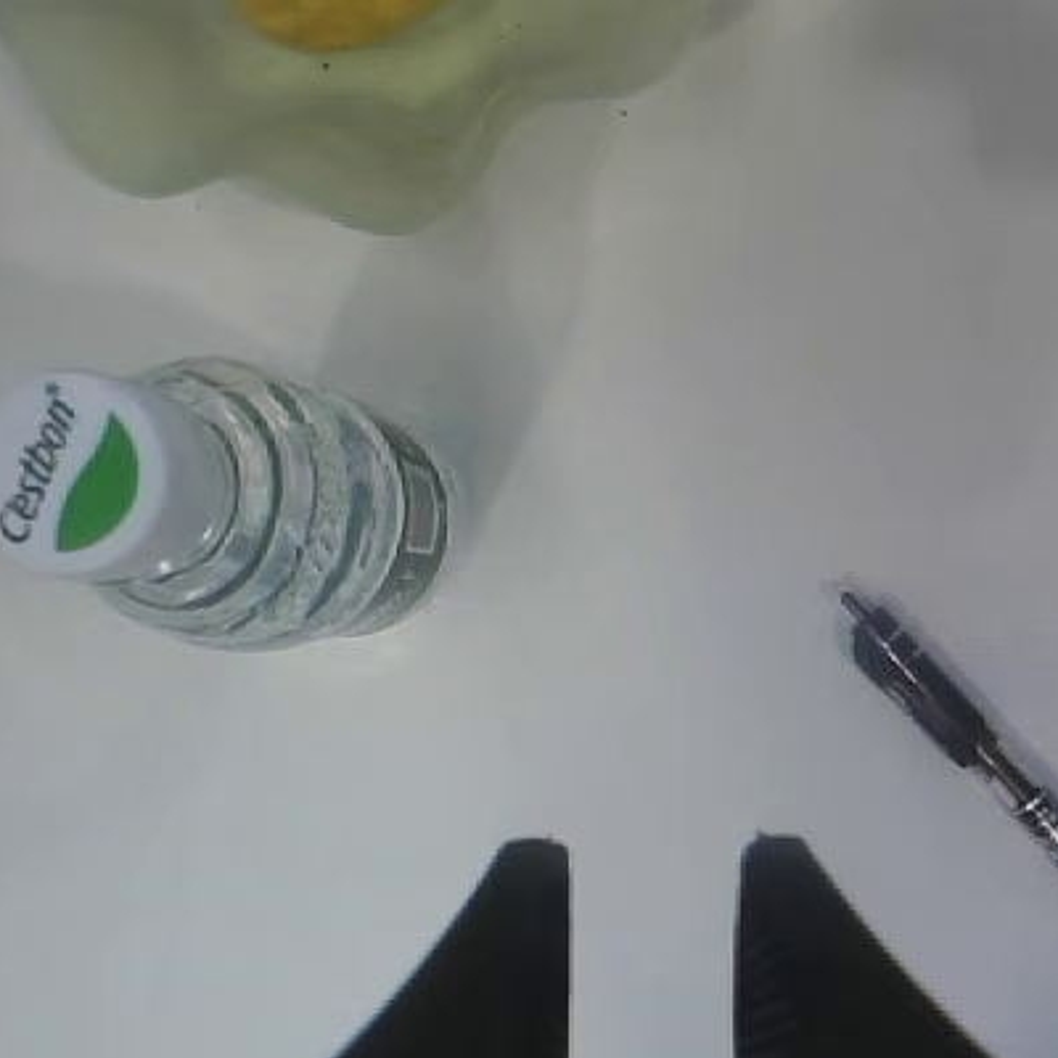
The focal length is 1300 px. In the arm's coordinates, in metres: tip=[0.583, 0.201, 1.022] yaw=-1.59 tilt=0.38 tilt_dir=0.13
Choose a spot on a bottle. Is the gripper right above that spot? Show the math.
Bottle: pixel (236, 503)
Where the gripper would land: (689, 707)
Error right in the image ~ -0.073 m
Error up in the image ~ 0.046 m
Image right, in the arm's axes = (cos(yaw), sin(yaw)) = (cos(-1.59), sin(-1.59)) = (-0.019, -1.000)
Image up, in the arm's axes = (-sin(yaw), cos(yaw)) = (1.000, -0.019)
Move = error right * image right + error up * image up = -0.073 * (-0.019, -1.000) + 0.046 * (1.000, -0.019) = (0.047, 0.072) m
New position = tip + move = (0.583, 0.201) + (0.047, 0.072) = (0.630, 0.273) m
Distance to move = sqrt(0.047**2 + 0.072**2) = 0.086 m
Lined up (within 0.02 m)? 0.086 >= 0.02, so no
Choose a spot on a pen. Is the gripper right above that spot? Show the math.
Pen: pixel (887, 654)
Where the gripper would land: (689, 707)
Error right in the image ~ 0.055 m
Error up in the image ~ 0.016 m
Image right, in the arm's axes = (cos(yaw), sin(yaw)) = (cos(-1.59), sin(-1.59)) = (-0.019, -1.000)
Image up, in the arm's axes = (-sin(yaw), cos(yaw)) = (1.000, -0.019)
Move = error right * image right + error up * image up = 0.055 * (-0.019, -1.000) + 0.016 * (1.000, -0.019) = (0.015, -0.055) m
New position = tip + move = (0.583, 0.201) + (0.015, -0.055) = (0.598, 0.146) m
Distance to move = sqrt(0.015**2 + (-0.055)**2) = 0.057 m
Lined up (within 0.02 m)? 0.057 >= 0.02, so no
